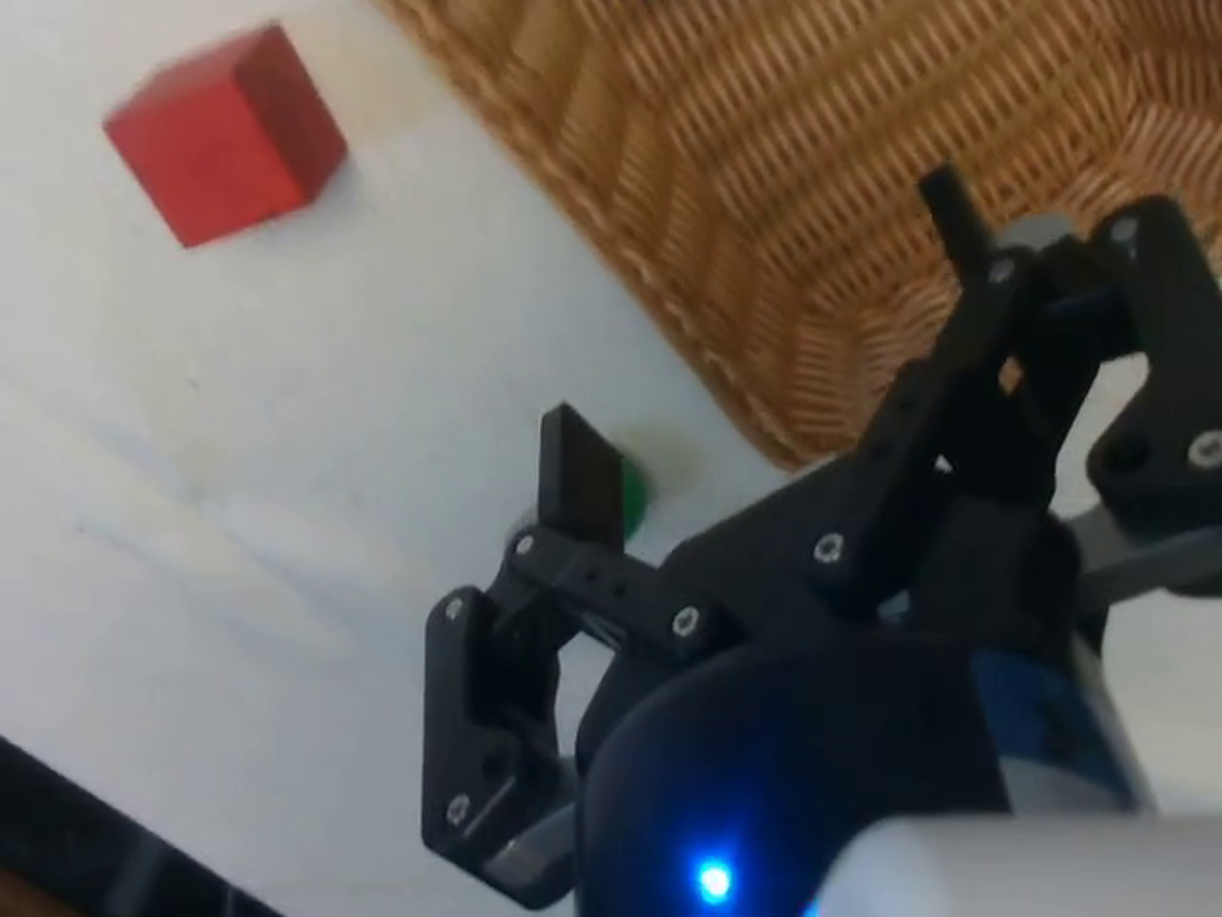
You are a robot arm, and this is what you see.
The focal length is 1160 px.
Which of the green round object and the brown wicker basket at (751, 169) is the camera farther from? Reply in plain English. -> Between the green round object and the brown wicker basket at (751, 169), the object deeper in the scene is the green round object.
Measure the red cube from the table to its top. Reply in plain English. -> The red cube stands 5.0 cm high.
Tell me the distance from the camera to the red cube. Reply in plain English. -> Judging by eye, the red cube is 36.1 cm from the camera.
